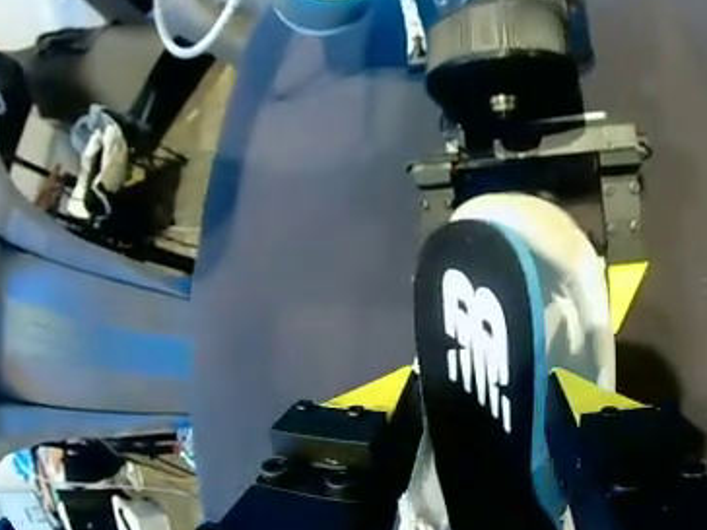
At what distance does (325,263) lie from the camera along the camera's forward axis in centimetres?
33.1

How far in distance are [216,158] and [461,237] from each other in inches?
16.20

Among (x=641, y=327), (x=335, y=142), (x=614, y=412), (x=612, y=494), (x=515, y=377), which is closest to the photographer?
(x=612, y=494)

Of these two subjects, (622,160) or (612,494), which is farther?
(622,160)

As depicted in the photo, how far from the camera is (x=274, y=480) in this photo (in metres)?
0.081

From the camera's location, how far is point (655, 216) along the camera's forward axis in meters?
0.194

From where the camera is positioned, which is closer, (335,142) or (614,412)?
(614,412)

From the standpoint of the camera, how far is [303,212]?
14.05 inches

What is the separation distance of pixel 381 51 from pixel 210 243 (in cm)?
26.5

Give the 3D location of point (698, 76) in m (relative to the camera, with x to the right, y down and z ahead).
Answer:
(0.228, -0.130, 0.183)

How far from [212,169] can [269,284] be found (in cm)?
18.7

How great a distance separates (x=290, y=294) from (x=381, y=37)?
0.254 m

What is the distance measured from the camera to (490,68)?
13.7 cm

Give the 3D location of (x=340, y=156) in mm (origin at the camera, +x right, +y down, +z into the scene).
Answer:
(-13, -92, 347)

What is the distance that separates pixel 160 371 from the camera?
0.658 meters

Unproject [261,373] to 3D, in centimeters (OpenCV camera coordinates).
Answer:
(-8.6, 9.5, 35.2)

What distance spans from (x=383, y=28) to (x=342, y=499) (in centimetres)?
40.0

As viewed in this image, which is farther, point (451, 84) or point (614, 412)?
point (451, 84)

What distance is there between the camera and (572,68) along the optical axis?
0.437 feet

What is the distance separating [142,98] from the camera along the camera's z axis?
2.114 meters

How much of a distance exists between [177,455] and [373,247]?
1.113 metres

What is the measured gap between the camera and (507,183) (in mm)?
210

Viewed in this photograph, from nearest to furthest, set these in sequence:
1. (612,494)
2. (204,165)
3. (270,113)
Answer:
(612,494) < (270,113) < (204,165)
